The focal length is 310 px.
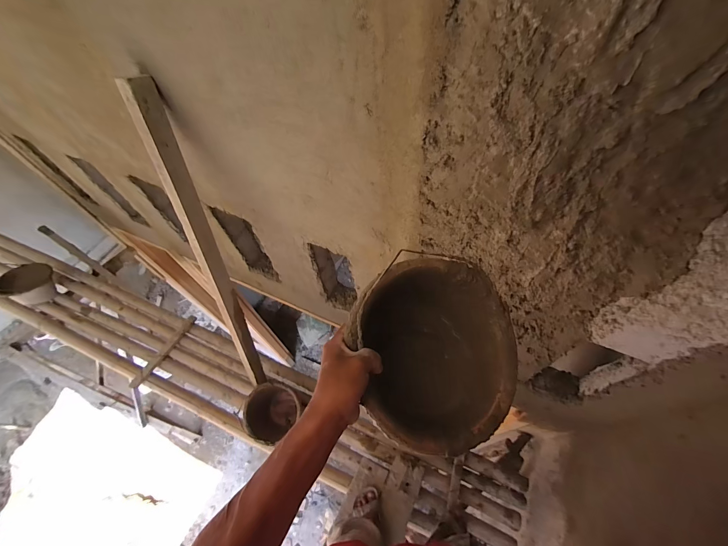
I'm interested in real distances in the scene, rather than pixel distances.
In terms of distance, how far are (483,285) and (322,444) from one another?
0.984 ft

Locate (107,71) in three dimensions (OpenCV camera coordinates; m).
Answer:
(-0.606, -0.477, 0.730)

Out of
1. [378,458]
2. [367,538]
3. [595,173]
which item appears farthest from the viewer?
[378,458]

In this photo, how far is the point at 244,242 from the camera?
1322 millimetres

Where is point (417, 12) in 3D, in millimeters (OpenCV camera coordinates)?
(63, -305, 361)

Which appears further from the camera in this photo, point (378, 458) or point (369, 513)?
point (378, 458)

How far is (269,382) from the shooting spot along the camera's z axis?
4.574 feet

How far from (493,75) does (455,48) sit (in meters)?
0.06

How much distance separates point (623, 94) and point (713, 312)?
439 mm

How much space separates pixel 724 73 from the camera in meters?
0.29

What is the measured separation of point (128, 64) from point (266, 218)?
45.5 cm

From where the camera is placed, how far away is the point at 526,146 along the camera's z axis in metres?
0.42

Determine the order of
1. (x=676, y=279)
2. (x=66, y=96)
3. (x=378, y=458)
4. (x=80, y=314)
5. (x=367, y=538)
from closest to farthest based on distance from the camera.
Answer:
(x=676, y=279)
(x=367, y=538)
(x=66, y=96)
(x=378, y=458)
(x=80, y=314)

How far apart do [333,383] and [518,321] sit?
613mm

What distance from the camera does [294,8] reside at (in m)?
0.42

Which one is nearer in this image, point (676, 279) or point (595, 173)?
point (595, 173)

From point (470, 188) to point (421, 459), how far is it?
1272 millimetres

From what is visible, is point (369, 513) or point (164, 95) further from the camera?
point (369, 513)

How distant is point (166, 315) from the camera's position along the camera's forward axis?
6.304ft

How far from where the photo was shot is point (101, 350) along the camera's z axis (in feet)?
7.05

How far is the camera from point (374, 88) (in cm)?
45.8

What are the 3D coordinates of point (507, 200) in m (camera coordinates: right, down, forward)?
(0.231, -0.116, 0.497)

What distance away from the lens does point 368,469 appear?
130.2 cm
